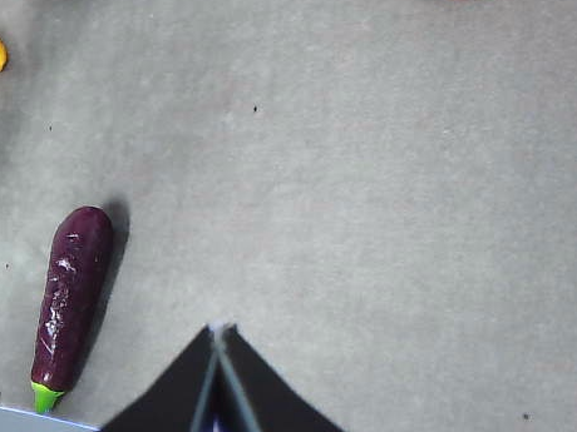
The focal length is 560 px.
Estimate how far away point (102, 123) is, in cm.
50.4
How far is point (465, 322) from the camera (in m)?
0.333
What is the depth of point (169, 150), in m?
0.462
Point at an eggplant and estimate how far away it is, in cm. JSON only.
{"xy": [83, 237], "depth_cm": 44.2}
